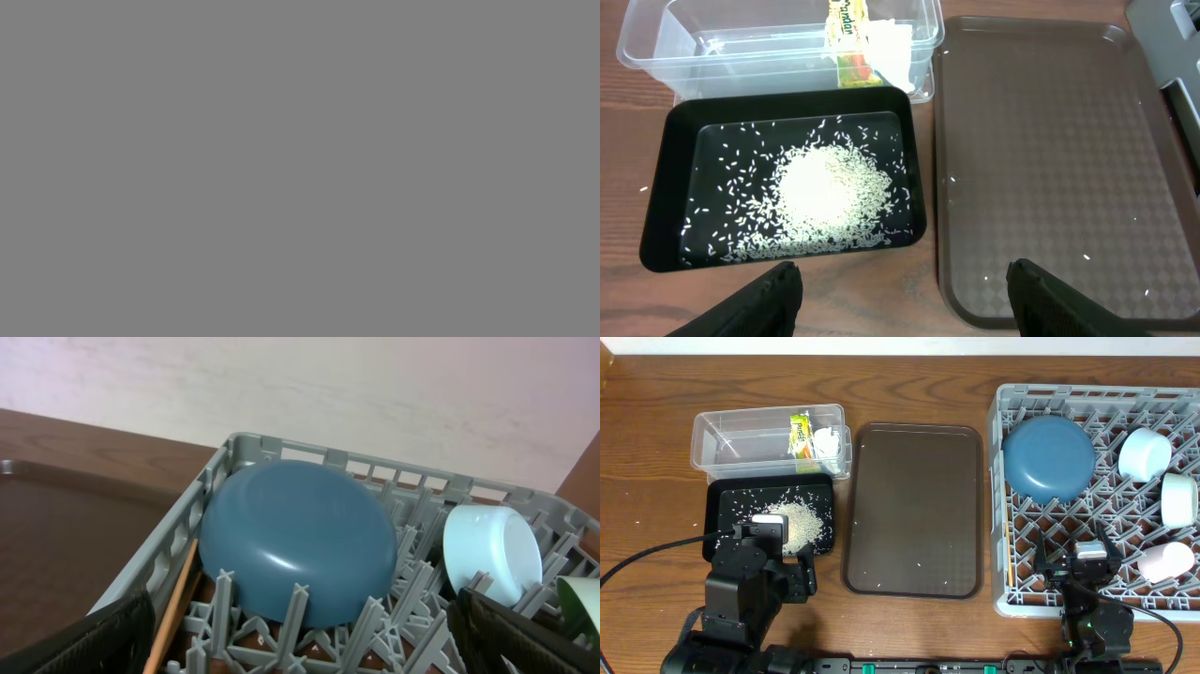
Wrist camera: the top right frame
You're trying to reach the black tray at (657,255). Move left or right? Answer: Left.
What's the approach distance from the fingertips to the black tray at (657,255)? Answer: 15.2cm.
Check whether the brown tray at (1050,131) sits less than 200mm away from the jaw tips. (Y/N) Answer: N.
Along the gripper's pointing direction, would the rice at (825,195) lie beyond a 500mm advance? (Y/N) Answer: N.
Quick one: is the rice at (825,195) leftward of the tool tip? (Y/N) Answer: Y.
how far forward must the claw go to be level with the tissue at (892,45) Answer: 25.9cm.
